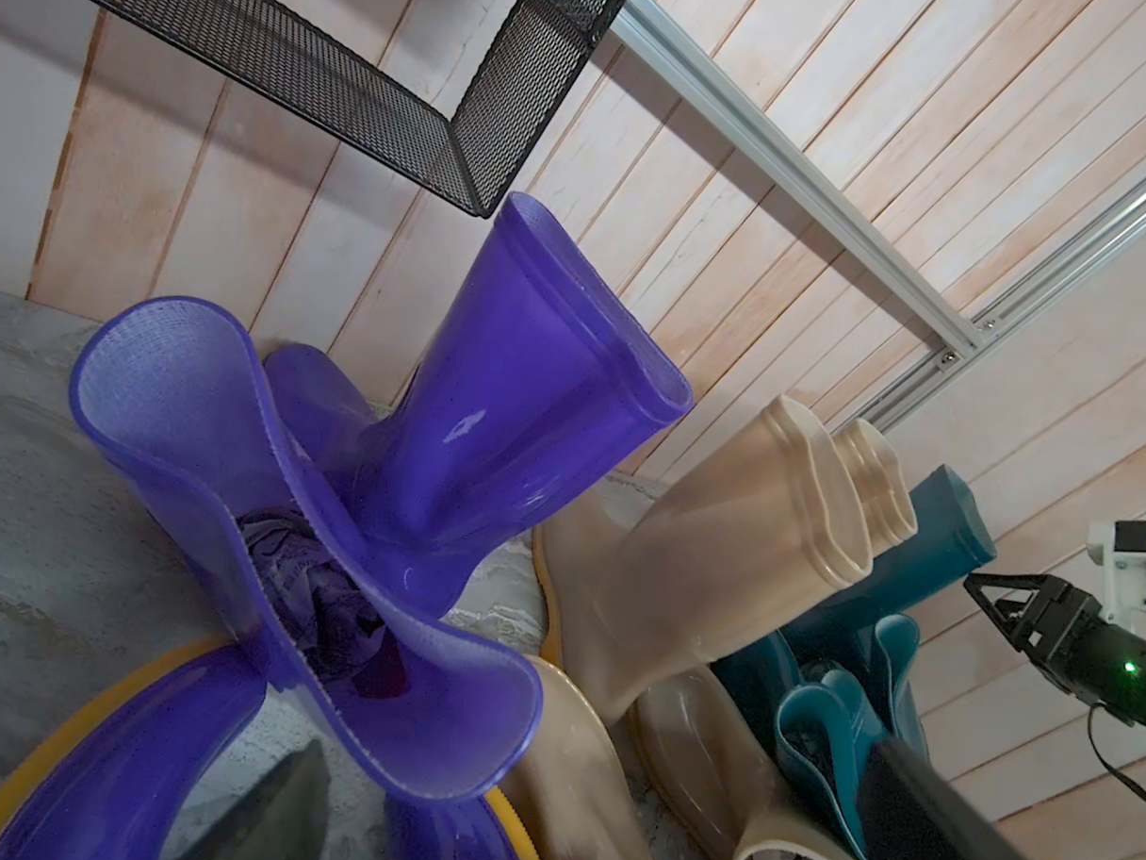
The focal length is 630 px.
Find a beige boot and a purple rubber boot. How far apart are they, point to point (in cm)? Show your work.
Beige boot: pixel (752, 540), depth ≈ 39.2 cm
Purple rubber boot: pixel (545, 387), depth ≈ 35.4 cm
Offset in the image plane ≈ 15.3 cm
Depth offset = 39.2 − 35.4 = 3.8 cm
Straight-line distance = √(offset in the image plane² + depth offset²) = √(15.3² + 3.8²) = 15.8 cm
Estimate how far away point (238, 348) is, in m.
0.184
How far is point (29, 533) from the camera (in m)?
0.343
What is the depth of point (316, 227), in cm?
47.5
